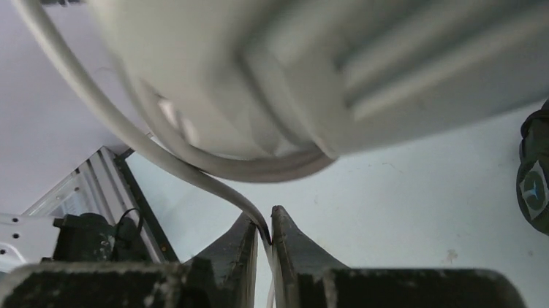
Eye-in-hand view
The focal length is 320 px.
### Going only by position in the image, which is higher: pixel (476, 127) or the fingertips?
Pixel (476, 127)

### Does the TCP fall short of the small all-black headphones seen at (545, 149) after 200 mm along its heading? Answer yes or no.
No

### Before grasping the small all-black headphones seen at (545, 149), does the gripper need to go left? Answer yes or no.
No

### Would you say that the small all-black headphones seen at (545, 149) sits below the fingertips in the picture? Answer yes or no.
No

